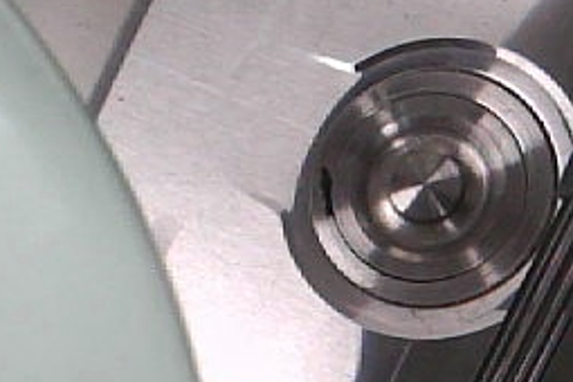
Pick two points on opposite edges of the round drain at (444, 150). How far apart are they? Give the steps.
Actual span ~ 13.9 cm
Opposite edges: (362, 323), (494, 47)
Apparent span = sqrt((494 - 362)**2 + (323 - 47)**2) = 306 px
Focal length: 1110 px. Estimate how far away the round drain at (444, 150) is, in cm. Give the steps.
Depth = focal length * actual span / apparent span = 1110 * 13.9 / 306 = 50.4 cm
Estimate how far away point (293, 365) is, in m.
0.51
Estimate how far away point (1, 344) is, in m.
0.14
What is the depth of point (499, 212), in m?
0.50
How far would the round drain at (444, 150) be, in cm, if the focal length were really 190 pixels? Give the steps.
Depth = focal length * actual span / apparent span = 190 * 13.9 / 306 = 8.6 cm
